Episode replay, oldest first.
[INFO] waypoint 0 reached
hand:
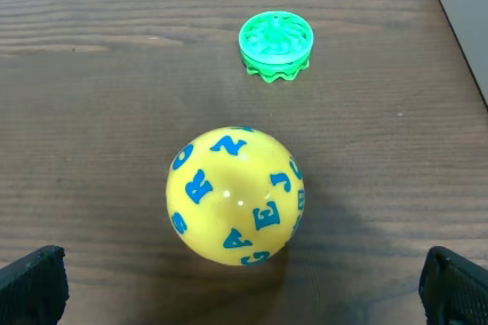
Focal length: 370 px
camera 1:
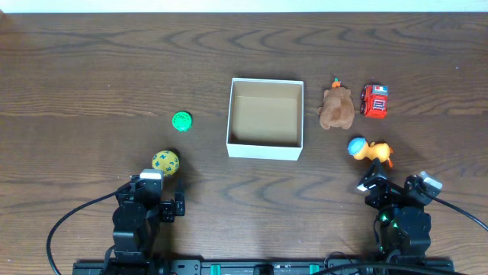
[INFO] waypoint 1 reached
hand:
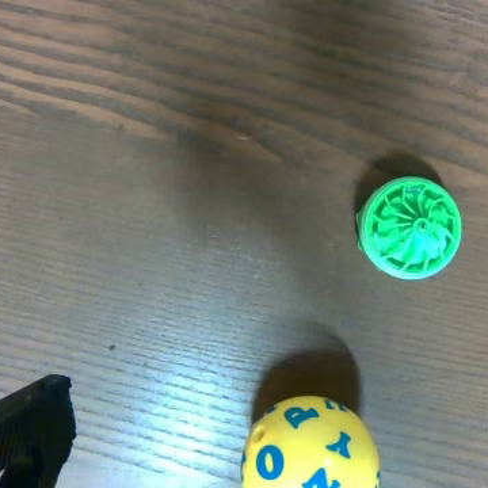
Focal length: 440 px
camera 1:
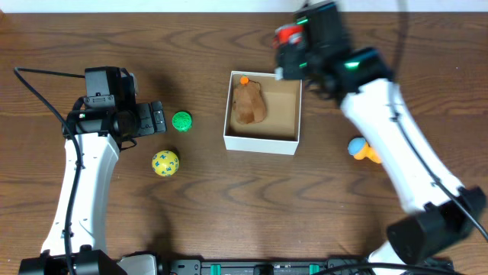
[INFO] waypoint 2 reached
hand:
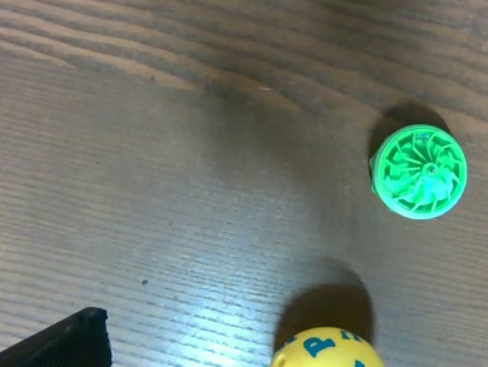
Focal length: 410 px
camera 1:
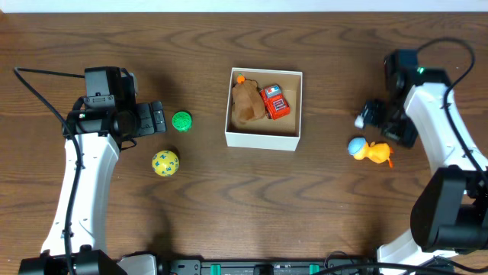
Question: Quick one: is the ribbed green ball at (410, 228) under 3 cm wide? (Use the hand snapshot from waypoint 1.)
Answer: No.

